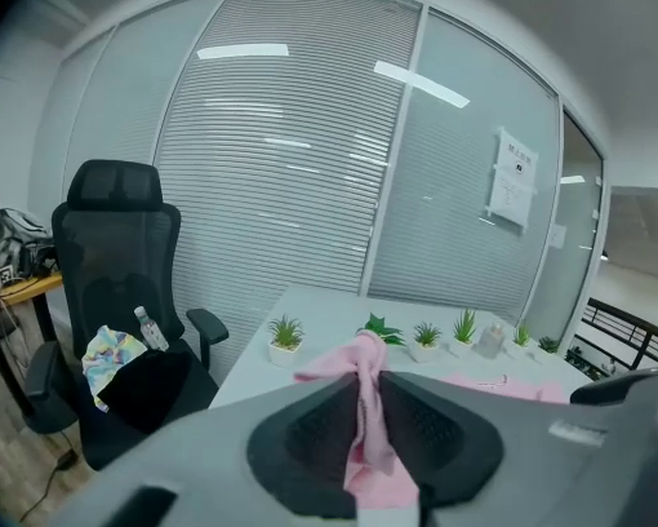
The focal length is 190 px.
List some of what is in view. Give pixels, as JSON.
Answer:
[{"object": "pink sleeve", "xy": [367, 408]}]

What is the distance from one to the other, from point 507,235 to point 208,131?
1.54 m

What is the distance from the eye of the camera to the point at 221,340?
0.58 m

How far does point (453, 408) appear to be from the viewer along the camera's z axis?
5.2 cm

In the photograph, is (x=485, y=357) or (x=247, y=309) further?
(x=247, y=309)

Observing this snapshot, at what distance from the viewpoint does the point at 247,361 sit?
1.106ft

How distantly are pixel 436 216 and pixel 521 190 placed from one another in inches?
22.73

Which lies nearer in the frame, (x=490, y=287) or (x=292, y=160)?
(x=292, y=160)

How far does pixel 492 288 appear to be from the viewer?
83.9 cm

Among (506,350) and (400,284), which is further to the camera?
(400,284)

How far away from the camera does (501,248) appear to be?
79.5cm

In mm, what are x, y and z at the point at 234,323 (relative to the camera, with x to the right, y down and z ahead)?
(-463, 280, 889)

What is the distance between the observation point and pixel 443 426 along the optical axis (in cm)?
5.0

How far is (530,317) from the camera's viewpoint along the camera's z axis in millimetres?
1056

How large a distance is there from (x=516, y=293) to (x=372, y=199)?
1.05 metres

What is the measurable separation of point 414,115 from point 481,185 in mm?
459

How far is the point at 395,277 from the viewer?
0.84 m

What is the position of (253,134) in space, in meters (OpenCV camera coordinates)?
(-0.323, -0.526, 0.728)
